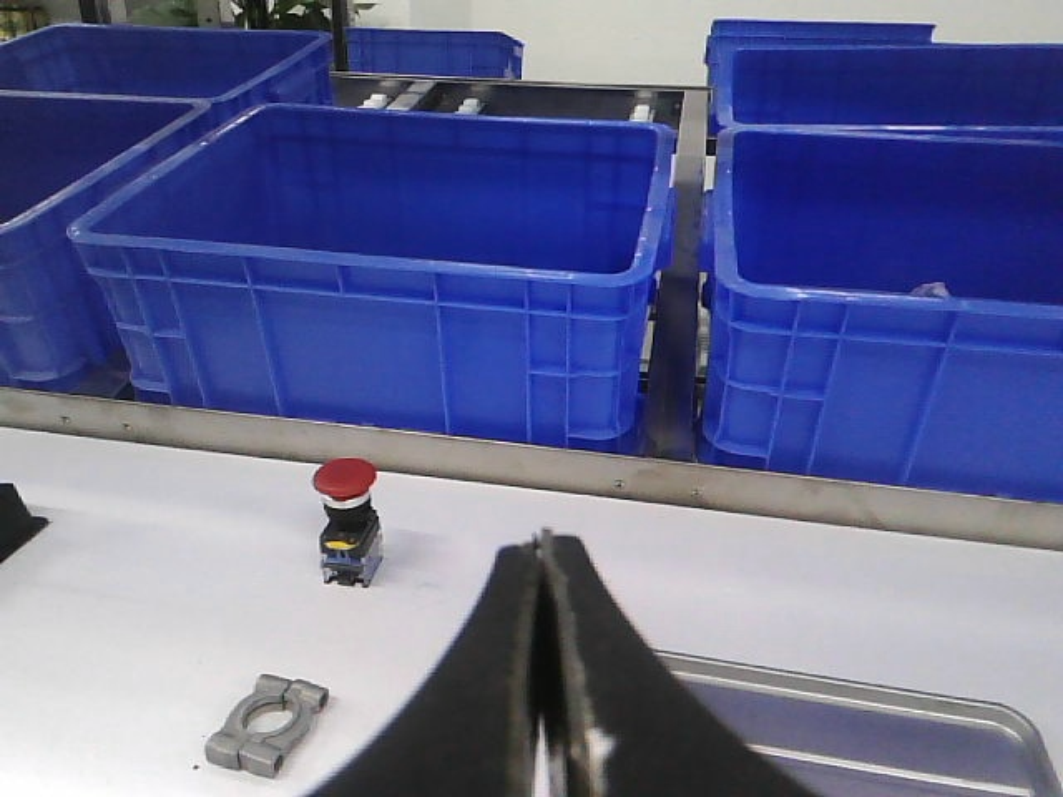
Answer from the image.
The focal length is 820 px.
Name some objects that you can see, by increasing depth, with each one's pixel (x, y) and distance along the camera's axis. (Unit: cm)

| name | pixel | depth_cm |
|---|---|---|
| gray metal clamp | [233, 746] | 40.2 |
| gray tray | [836, 738] | 42.0 |
| blue plastic bin | [887, 309] | 49.7 |
| black cylinder with red top | [349, 545] | 50.2 |
| blue plastic bin | [449, 274] | 54.4 |
| blue plastic bin | [63, 153] | 91.1 |
| blue plastic bin | [937, 85] | 96.3 |
| blue plastic bin | [236, 70] | 112.5 |
| blue plastic bin | [379, 50] | 197.9 |

